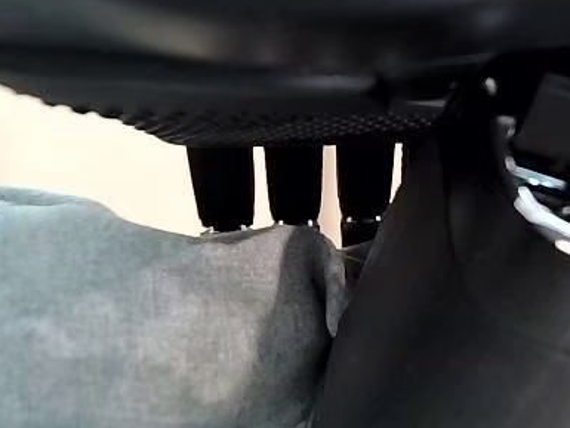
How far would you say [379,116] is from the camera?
68 millimetres

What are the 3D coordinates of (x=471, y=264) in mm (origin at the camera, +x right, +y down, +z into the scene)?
(24, 7, 57)

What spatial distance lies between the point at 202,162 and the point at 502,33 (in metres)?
0.072

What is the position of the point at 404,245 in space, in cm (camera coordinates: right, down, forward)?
(1.9, 0.5, 6.9)

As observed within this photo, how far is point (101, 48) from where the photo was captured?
0.055 metres

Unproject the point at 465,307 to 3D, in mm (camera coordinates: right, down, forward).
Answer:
(24, 13, 59)

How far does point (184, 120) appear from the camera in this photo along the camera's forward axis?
75 millimetres

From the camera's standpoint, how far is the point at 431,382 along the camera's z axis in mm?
67

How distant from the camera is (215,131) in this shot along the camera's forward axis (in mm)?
82

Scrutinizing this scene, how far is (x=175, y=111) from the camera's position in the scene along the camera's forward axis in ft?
0.228

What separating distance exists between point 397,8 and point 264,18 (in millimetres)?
15

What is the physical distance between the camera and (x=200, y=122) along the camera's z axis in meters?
0.076

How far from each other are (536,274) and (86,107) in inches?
2.60

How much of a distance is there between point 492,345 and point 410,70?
0.038m

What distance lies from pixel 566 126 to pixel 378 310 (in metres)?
0.041

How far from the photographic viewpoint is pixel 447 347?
6.3 centimetres

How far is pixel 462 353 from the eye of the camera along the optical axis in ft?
0.202
